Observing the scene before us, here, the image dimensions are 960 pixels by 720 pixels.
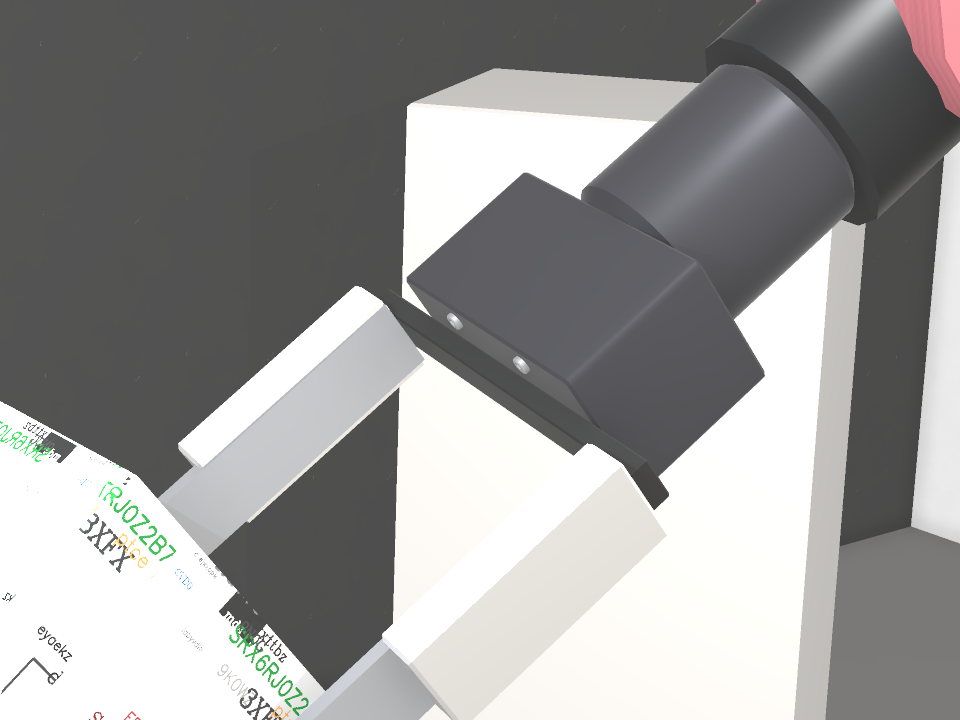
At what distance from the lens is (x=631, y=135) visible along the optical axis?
2.476 metres

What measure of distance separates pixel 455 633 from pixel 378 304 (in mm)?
133

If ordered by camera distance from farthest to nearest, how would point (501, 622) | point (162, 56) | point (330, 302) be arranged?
point (330, 302) → point (162, 56) → point (501, 622)

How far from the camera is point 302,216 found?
3464 mm

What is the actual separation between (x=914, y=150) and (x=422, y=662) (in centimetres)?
19.1

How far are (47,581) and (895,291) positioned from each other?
4082 millimetres

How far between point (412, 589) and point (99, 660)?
2208 mm

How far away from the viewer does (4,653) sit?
1.544ft

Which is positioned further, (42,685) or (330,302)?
(330,302)

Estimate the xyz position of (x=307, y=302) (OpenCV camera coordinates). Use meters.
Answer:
(-0.272, -0.091, 3.507)

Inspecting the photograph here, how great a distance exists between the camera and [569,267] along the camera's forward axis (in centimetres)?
56.5

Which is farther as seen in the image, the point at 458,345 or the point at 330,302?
the point at 330,302

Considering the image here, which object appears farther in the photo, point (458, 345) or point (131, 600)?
point (458, 345)

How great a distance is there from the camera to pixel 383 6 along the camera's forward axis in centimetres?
347.6

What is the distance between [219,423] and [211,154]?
276.1 cm

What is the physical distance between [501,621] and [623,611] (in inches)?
83.43

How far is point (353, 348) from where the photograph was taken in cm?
61.3

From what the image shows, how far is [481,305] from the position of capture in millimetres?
573

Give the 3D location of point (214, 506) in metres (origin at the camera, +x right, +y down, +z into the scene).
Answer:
(-0.073, 0.040, 0.607)

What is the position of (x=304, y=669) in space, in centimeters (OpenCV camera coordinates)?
(-4.1, 7.3, 52.1)

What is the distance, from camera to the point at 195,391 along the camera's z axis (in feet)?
11.178

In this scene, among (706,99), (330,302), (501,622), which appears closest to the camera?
(501,622)

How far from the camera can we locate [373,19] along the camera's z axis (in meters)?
3.469
